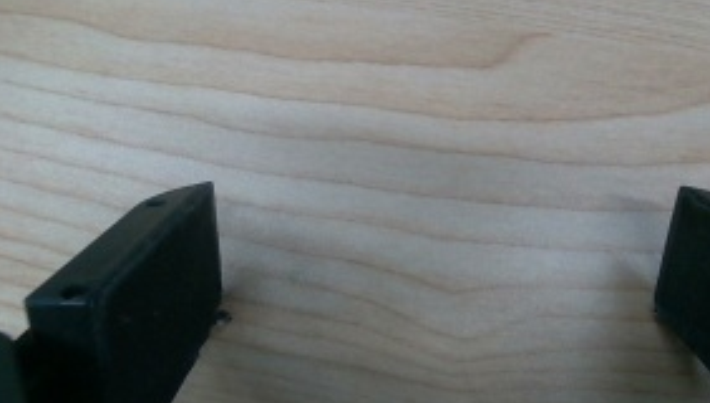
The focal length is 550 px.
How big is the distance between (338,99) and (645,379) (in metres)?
0.082

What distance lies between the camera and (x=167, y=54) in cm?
13.2

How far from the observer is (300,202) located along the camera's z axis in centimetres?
11.2

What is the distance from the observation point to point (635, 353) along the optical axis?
0.095 m

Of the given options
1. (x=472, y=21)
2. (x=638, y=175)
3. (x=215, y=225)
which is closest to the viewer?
(x=215, y=225)

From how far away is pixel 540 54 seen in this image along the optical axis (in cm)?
12.6

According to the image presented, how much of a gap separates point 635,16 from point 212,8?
0.343 ft

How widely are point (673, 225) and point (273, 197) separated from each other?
0.240 ft

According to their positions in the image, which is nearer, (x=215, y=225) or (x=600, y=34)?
(x=215, y=225)

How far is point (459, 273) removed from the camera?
0.340 feet

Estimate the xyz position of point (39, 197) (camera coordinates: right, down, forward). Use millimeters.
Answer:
(-65, -1, 116)

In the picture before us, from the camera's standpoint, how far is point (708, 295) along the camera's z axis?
0.250 ft

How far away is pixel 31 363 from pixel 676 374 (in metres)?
0.097

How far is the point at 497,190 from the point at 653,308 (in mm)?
36

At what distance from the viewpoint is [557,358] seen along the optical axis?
96mm

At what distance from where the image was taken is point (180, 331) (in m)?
0.078

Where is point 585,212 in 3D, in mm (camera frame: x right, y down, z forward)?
(46, 2, 108)

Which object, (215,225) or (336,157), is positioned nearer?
(215,225)

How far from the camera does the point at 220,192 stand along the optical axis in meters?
0.114

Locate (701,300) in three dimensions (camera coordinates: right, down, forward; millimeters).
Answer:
(51, 15, 78)

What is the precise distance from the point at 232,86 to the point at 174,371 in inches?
2.77

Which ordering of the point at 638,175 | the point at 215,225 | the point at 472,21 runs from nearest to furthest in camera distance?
the point at 215,225, the point at 638,175, the point at 472,21

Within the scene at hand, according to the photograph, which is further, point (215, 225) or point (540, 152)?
point (540, 152)
